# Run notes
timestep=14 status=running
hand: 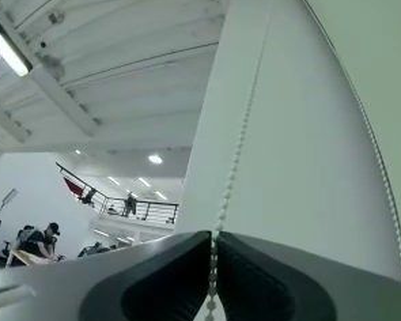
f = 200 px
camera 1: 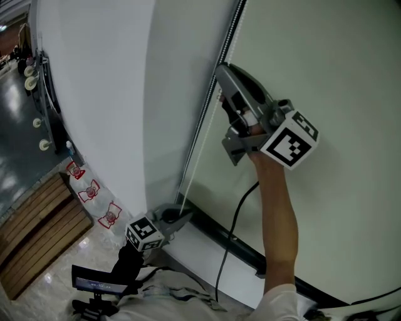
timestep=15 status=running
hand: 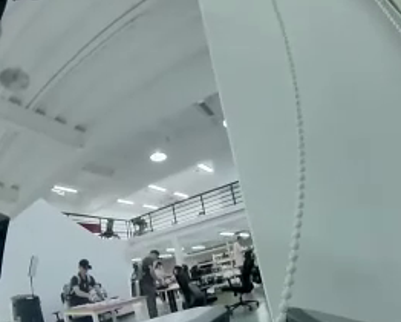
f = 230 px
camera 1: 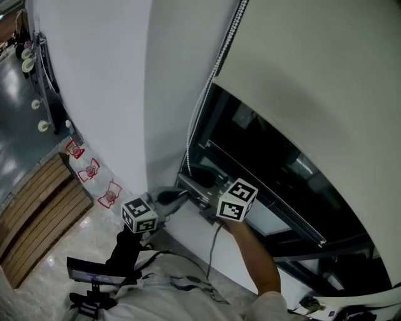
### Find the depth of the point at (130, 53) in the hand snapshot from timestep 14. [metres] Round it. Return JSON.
{"answer_m": 1.3}

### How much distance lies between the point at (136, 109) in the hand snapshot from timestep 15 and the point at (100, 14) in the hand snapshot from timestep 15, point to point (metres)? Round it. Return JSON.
{"answer_m": 0.9}

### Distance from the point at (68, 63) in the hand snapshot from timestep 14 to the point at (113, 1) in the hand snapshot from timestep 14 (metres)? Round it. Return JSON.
{"answer_m": 0.8}

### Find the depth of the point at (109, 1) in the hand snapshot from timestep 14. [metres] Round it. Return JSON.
{"answer_m": 1.0}

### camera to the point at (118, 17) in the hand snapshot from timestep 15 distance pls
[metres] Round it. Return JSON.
{"answer_m": 1.4}

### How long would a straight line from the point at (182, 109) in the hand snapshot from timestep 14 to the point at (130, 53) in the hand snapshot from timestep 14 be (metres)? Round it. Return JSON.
{"answer_m": 0.6}

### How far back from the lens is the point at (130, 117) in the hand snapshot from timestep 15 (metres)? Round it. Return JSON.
{"answer_m": 2.1}

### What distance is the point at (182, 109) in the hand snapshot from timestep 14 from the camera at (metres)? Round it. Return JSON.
{"answer_m": 1.8}

